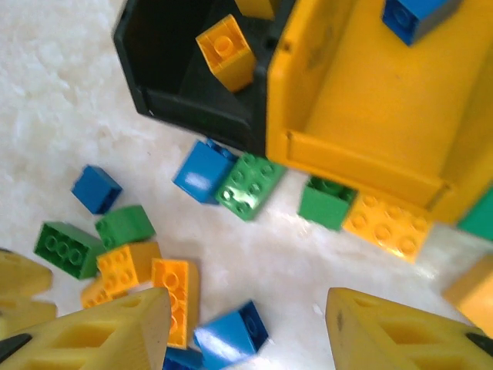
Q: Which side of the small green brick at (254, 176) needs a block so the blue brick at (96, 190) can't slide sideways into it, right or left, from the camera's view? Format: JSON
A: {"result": "left"}
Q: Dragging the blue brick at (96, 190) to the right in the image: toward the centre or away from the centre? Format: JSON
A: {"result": "toward the centre"}
